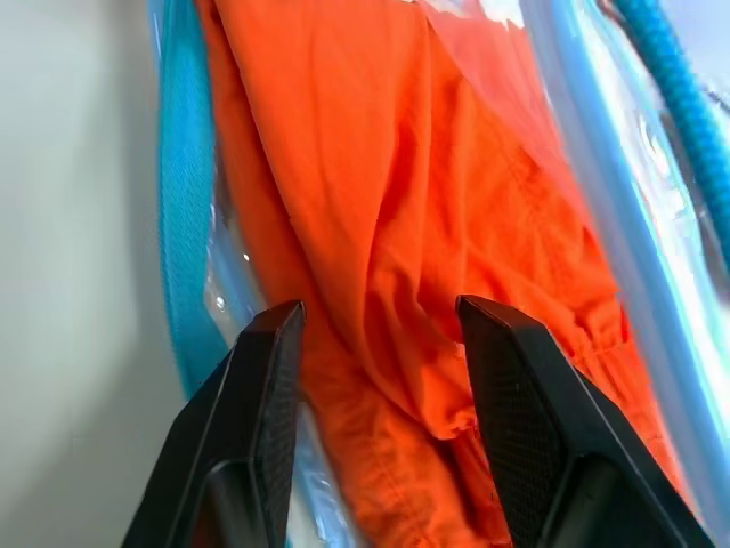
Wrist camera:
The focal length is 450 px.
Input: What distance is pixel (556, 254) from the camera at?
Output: Depth: 144 millimetres.
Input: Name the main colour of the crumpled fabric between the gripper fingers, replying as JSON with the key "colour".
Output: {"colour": "orange"}
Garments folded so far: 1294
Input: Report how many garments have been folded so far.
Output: 1294 garments
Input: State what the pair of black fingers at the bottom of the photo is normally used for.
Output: They are used for gripping and picking up objects.
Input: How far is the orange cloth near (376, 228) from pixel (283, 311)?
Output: I'd say 30 millimetres.
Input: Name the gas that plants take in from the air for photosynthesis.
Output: Carbon dioxide
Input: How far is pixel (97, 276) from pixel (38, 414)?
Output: Around 30 millimetres.
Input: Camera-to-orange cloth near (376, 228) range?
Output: Estimated at 104 millimetres.
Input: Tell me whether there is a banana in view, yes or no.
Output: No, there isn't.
